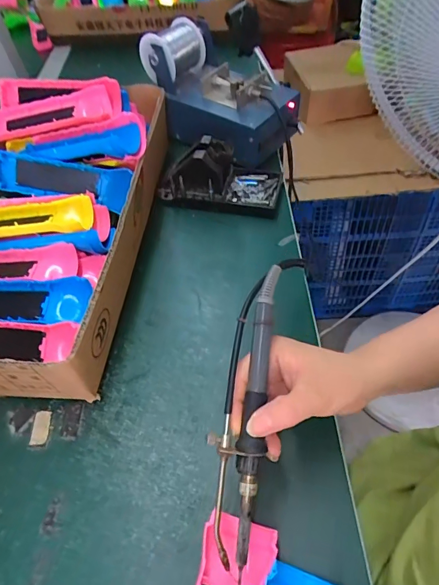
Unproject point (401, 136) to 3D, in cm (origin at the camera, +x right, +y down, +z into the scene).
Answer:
(26.9, -23.1, 58.0)

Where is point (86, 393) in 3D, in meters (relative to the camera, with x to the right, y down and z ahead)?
(-0.117, 0.089, 0.346)

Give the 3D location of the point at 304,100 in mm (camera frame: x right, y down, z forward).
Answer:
(193, -436, 891)

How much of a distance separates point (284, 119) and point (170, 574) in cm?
52.1

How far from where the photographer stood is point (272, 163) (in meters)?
0.611

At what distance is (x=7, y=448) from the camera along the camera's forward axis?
0.343 m

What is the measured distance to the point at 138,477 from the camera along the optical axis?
1.067 ft

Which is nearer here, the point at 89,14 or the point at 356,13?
the point at 89,14

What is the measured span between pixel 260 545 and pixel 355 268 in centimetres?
86.1

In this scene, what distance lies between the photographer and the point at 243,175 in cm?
53.3

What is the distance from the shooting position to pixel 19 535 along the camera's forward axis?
30.4cm

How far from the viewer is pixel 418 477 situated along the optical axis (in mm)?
356

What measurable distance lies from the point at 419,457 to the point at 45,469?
0.346 meters

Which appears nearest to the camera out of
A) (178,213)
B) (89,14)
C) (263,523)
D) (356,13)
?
(263,523)

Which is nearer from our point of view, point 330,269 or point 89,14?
point 89,14

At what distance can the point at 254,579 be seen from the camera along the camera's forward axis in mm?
269

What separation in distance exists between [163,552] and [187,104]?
0.519 m

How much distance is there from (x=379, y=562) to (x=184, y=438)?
191mm

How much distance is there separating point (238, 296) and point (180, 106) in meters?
0.302

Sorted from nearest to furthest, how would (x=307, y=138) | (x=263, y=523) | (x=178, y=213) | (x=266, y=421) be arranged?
1. (x=266, y=421)
2. (x=263, y=523)
3. (x=178, y=213)
4. (x=307, y=138)

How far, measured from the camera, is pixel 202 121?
55.0 centimetres

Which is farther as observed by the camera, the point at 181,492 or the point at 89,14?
the point at 89,14

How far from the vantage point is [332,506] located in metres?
0.302
